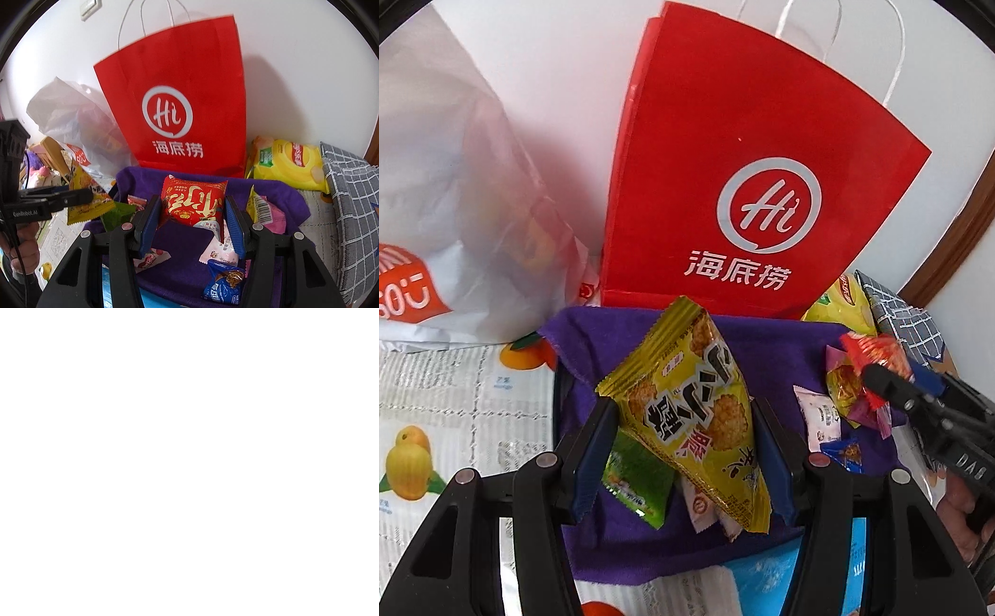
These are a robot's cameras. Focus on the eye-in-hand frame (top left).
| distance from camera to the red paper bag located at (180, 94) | 17.3 centimetres |
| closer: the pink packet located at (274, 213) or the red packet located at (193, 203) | the red packet |
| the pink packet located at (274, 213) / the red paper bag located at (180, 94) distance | 18.5 centimetres |
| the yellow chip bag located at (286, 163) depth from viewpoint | 22.8 centimetres |
